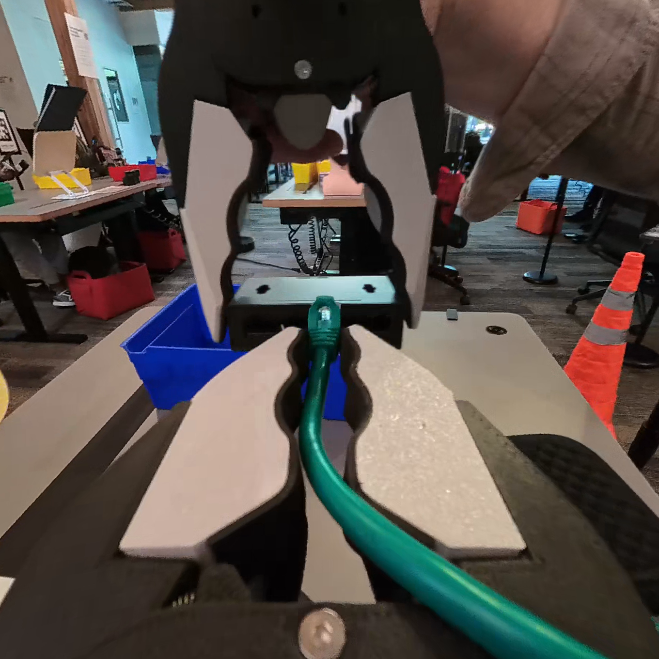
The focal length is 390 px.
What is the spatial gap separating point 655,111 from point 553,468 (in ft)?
0.988

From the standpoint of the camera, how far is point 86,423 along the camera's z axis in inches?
18.98

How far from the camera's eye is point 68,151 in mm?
2384

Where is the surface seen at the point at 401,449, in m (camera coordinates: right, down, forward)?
(0.015, 0.026, 0.079)

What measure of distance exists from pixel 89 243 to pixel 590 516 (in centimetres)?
364.7

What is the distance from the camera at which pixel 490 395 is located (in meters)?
0.522

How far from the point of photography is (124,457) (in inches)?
2.99

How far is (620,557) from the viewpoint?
11.67 inches

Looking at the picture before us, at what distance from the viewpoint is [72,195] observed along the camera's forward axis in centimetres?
234.3

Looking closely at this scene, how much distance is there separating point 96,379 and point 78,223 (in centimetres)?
206.8

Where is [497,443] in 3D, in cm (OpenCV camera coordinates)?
(3.5, 2.5, 8.0)

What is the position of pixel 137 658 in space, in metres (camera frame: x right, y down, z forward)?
(-0.023, 0.040, 0.043)

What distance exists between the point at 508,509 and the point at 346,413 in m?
0.049

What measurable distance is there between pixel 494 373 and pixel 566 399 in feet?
0.311

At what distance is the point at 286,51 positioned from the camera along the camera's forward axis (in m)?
0.152

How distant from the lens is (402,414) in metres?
0.088

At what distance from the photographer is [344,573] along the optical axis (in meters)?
0.305

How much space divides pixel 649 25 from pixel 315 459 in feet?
0.984
